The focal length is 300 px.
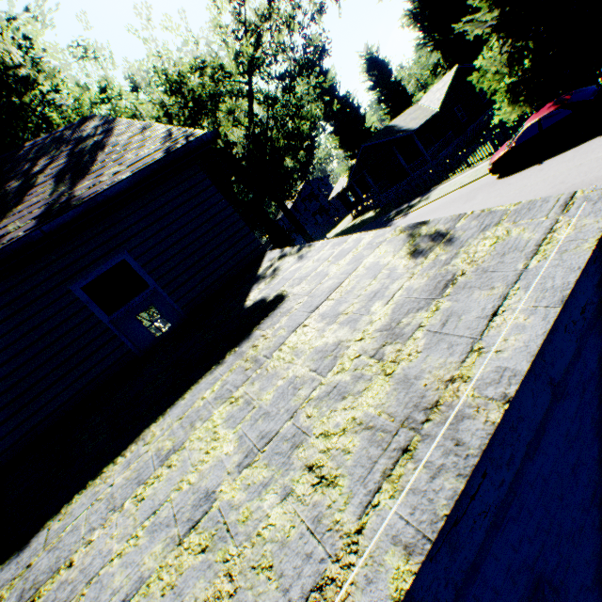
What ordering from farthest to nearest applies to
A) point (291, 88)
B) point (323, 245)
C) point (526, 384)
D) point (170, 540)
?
point (291, 88)
point (323, 245)
point (170, 540)
point (526, 384)

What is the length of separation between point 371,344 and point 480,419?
824 millimetres

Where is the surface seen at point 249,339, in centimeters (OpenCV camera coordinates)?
(-54, 40, 316)

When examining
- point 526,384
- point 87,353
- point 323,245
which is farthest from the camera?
point 87,353

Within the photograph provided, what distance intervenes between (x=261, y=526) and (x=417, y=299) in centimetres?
159

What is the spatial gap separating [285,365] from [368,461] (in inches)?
44.1

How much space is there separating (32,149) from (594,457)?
41.4 ft

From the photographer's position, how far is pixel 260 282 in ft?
15.4

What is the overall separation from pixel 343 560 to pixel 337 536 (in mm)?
80

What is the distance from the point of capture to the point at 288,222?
65.8m

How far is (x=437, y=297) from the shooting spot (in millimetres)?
1970

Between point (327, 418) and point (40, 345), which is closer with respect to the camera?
point (327, 418)

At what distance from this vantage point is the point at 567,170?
10711mm

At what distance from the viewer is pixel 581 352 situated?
5.66ft

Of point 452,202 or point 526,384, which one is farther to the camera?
point 452,202

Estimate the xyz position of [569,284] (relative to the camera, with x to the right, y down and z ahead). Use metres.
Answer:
(1.32, -0.08, 1.48)

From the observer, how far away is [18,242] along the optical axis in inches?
171

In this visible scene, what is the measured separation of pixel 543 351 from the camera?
1482 millimetres

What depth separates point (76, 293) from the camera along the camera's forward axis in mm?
4918

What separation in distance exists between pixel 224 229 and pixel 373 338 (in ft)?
15.7

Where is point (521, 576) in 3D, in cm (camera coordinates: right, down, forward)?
(99, 124, 136)

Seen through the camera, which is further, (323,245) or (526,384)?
(323,245)

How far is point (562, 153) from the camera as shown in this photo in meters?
12.2
